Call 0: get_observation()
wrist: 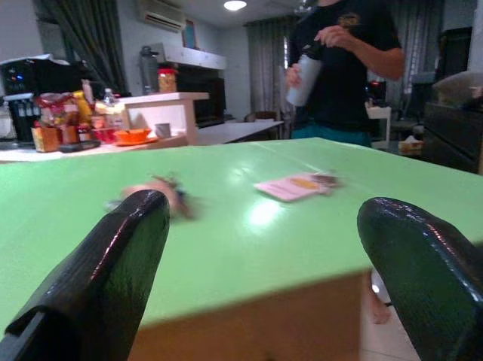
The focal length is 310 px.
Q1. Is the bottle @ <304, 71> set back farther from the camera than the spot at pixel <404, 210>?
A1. Yes.

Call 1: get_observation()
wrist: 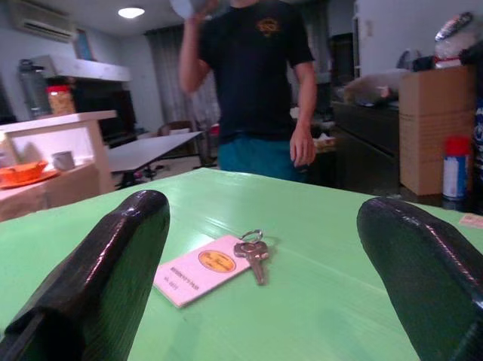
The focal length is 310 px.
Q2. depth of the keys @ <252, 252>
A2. Approx. 0.270 metres.

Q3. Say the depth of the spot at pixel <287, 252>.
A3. Approx. 0.276 metres.

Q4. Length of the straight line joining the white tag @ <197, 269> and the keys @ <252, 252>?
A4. Approx. 0.049 metres.

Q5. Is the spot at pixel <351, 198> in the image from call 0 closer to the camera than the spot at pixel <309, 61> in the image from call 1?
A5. Yes.

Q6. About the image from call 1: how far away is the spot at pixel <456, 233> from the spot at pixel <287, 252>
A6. Approx. 0.211 metres.

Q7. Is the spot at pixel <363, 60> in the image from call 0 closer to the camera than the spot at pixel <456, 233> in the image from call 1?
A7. No.

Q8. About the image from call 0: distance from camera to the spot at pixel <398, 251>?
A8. Approx. 0.084 metres.

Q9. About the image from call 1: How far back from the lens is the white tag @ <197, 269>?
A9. Approx. 0.257 metres.

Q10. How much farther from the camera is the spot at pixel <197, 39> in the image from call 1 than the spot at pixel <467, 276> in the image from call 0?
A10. 0.979 metres.

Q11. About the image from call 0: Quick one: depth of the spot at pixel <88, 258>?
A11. Approx. 0.063 metres.

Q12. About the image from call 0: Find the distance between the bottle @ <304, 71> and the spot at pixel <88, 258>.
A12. Approx. 1.108 metres.

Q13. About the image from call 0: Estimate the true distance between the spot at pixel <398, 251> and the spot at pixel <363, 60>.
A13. Approx. 1.116 metres.

